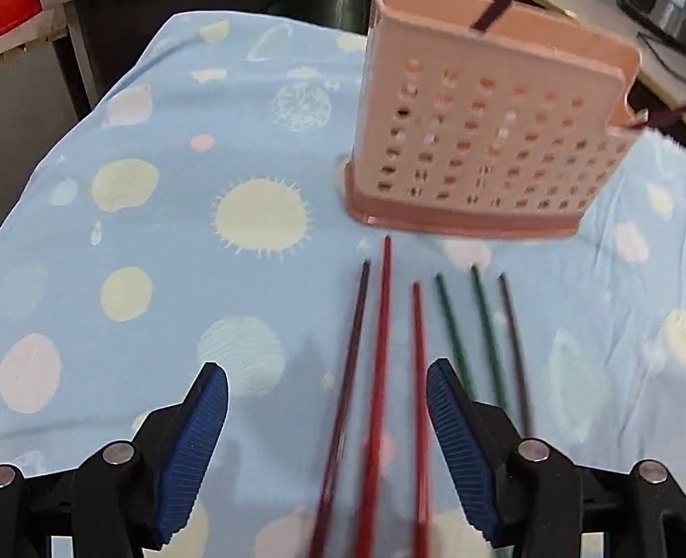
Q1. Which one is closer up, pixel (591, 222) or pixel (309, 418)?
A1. Going with pixel (309, 418).

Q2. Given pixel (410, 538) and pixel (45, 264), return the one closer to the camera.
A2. Pixel (410, 538) is closer to the camera.

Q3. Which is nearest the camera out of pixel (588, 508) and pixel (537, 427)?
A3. The nearer one is pixel (588, 508).

